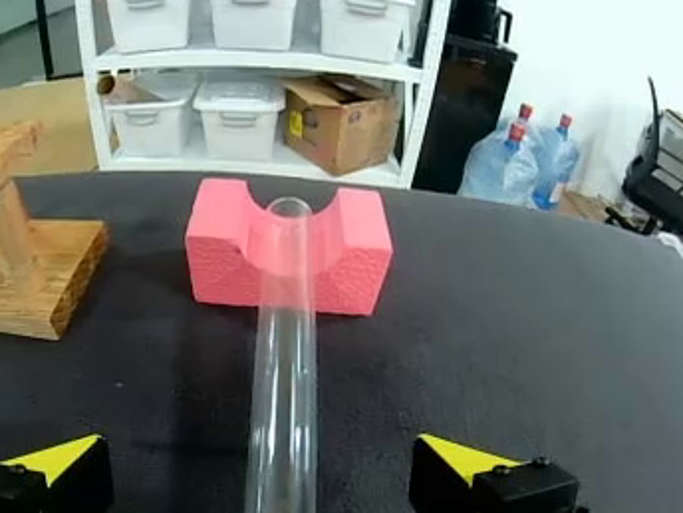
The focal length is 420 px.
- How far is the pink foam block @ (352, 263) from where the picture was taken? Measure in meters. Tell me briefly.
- It's 0.17 m away.
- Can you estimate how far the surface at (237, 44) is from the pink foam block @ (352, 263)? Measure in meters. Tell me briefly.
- Roughly 1.25 m.
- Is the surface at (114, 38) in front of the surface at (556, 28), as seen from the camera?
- yes
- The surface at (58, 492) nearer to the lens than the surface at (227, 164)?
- yes
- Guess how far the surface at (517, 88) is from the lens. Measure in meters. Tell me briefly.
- Roughly 1.83 m.
